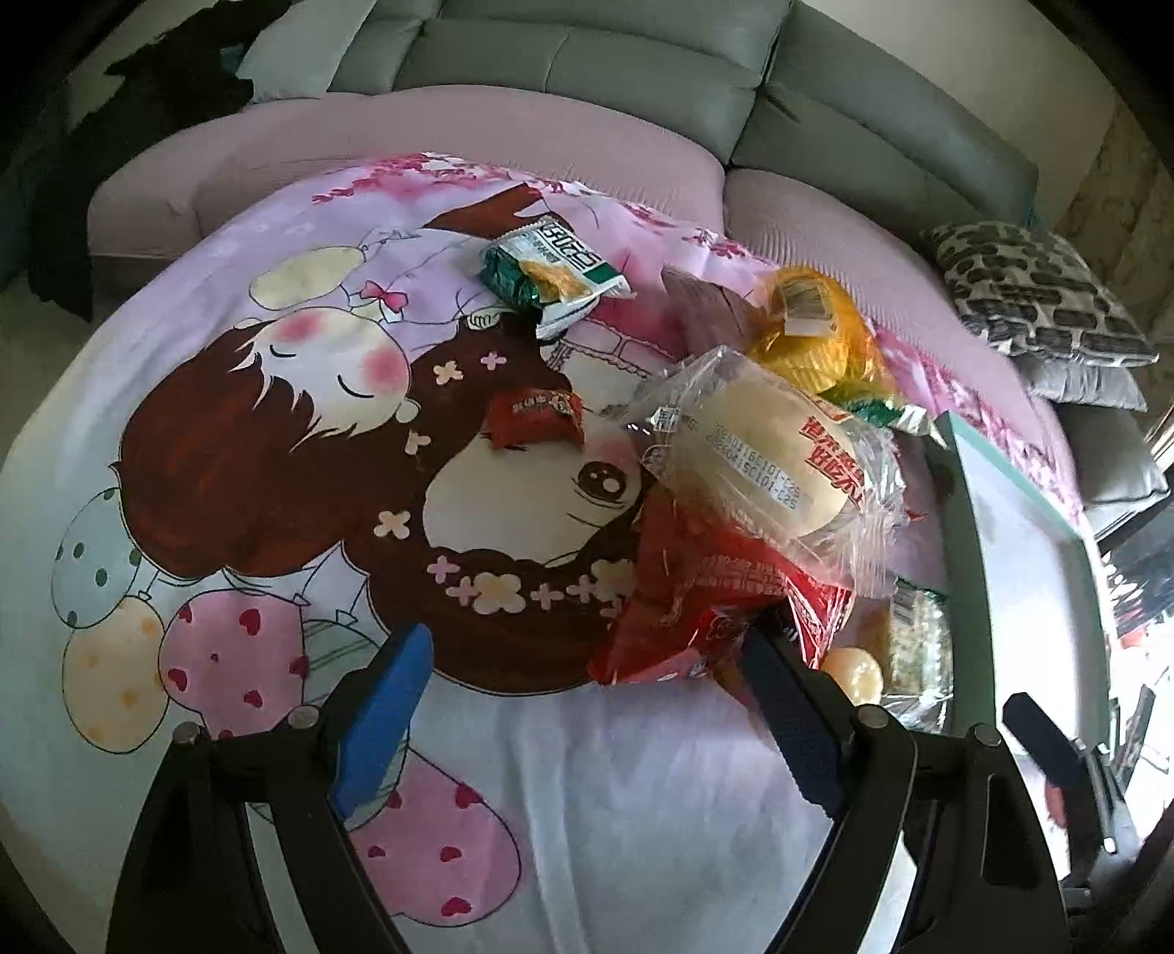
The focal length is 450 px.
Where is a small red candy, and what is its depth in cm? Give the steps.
Pixel: (536, 419)
Edge pixels: (484, 419), (582, 416)
Size in the image = √((582 - 484)² + (419 - 416)²) = 98 px
Physical size ≈ 4.0 cm
Depth = focal length · physical size / size in the image = 450 · 4.0 / 98 = 18.4 cm
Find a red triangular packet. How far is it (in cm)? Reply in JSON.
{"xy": [705, 588], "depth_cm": 11.0}
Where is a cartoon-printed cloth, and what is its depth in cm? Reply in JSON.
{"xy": [243, 456], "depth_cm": 13.9}
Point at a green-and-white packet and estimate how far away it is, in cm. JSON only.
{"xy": [558, 272], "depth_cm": 20.0}
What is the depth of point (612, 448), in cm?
18.6
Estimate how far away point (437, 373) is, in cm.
18.5
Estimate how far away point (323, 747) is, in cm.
6.3
